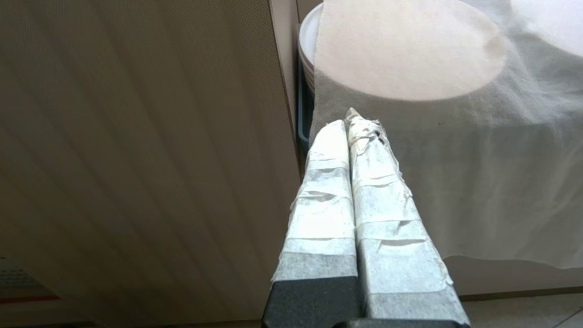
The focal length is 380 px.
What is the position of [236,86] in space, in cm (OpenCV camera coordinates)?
(-4.5, -6.4, 31.1)

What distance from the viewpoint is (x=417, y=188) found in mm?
416

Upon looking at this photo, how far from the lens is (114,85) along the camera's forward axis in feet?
1.030

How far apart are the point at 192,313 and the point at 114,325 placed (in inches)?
6.31

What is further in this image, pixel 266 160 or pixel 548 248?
pixel 548 248

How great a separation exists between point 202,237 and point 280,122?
22.3cm

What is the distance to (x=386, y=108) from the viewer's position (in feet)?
1.181

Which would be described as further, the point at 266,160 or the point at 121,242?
the point at 121,242

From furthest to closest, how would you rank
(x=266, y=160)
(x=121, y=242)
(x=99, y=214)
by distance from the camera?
(x=121, y=242), (x=99, y=214), (x=266, y=160)

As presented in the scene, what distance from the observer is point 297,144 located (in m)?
0.373

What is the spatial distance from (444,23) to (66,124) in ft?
1.393

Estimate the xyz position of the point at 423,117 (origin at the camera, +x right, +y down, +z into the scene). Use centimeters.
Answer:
(13.0, -4.6, 35.9)

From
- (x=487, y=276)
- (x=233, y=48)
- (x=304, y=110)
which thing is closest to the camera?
(x=233, y=48)

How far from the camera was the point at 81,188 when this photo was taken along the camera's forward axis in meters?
0.416

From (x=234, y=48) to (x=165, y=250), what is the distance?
325 millimetres

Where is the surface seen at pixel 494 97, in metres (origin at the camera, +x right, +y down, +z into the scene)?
(0.205, -0.067, 0.361)

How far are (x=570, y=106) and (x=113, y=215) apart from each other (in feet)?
1.702

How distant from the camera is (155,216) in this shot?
452 millimetres

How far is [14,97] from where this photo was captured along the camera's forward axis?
327 mm

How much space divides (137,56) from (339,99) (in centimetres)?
18.8

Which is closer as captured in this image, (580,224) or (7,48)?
(7,48)

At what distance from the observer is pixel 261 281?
0.574m

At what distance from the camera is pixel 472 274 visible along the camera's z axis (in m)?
0.593
